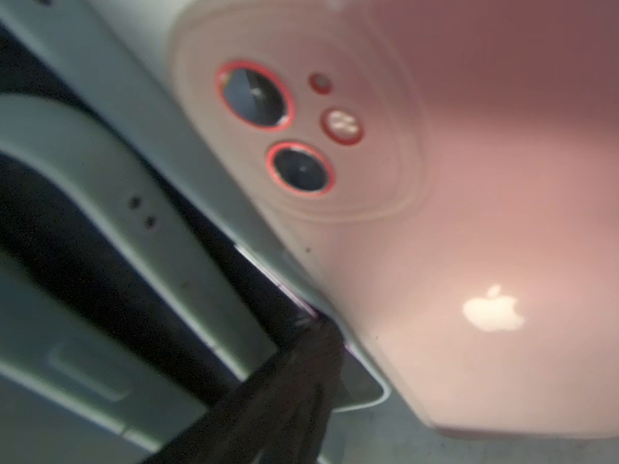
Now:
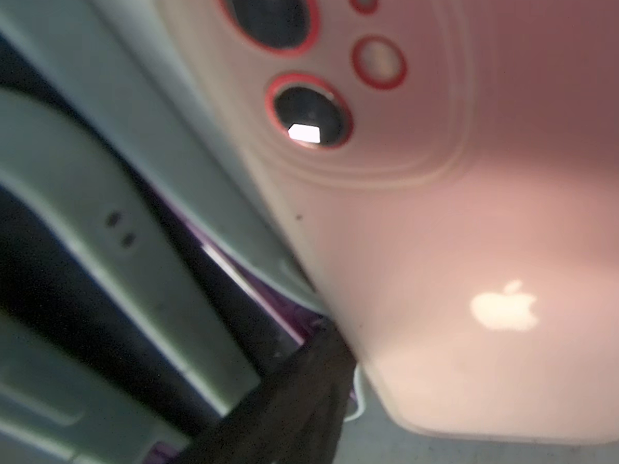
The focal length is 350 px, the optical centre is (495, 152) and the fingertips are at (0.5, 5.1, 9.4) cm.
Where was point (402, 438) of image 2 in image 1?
[416, 434]
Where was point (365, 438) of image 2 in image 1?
[380, 435]
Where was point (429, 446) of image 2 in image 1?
[441, 443]
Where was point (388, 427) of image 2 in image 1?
[405, 424]
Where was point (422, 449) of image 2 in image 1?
[435, 445]
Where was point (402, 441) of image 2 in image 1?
[415, 437]
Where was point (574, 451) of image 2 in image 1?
[580, 447]
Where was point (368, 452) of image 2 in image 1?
[383, 447]
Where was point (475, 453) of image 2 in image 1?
[485, 450]
